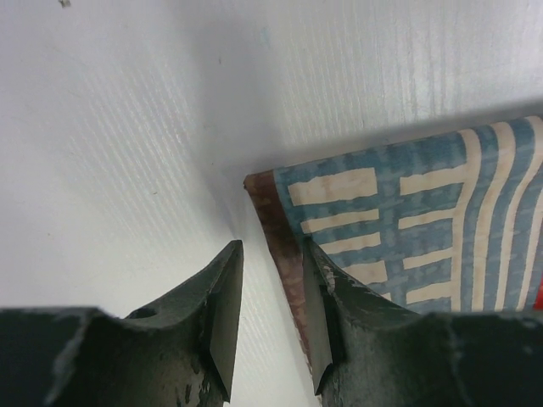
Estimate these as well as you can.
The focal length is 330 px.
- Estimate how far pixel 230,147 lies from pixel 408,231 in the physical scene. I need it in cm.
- 8.5 cm
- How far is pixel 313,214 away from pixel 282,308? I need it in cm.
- 7.5 cm
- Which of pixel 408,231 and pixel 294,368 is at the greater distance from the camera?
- Pixel 294,368
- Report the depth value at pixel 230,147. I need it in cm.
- 12.8 cm
